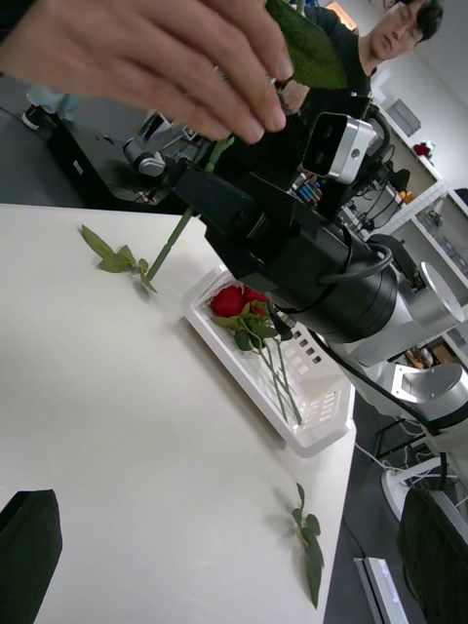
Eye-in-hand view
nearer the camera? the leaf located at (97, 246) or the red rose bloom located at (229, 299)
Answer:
the leaf
